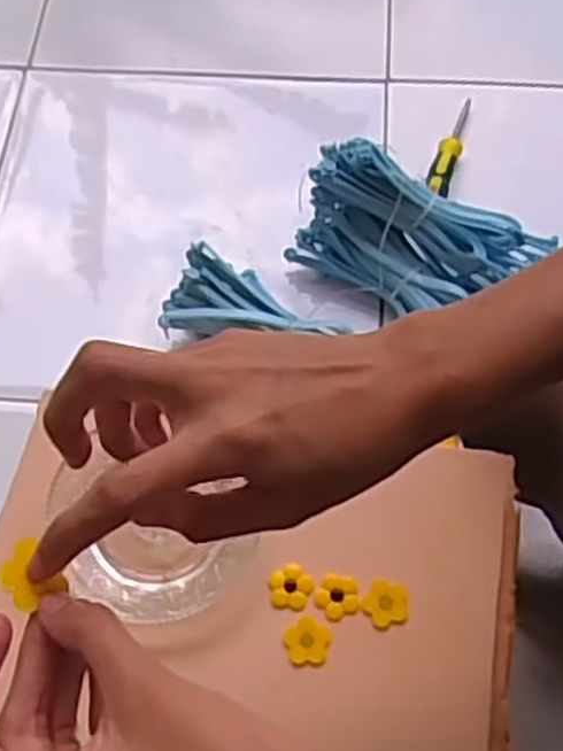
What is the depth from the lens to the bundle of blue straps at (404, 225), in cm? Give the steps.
Opposite edges: (320, 148), (542, 258)
Physical span across the view ≈ 21.9 cm
Span in the image = sqrt((542 - 320)^2 + (258 - 148)^2) = 248 px
Focal length ≈ 890 px
Distance from the camera = focal length * physical span / span in the image = 890 * 21.9 / 248 = 78.6 cm
